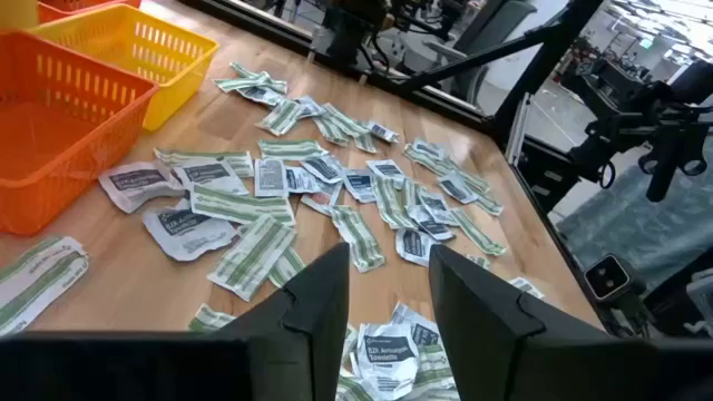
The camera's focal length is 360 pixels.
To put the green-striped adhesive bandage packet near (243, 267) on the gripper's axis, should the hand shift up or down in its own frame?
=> Down.
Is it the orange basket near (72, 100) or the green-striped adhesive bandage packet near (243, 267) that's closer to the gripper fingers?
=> The green-striped adhesive bandage packet.
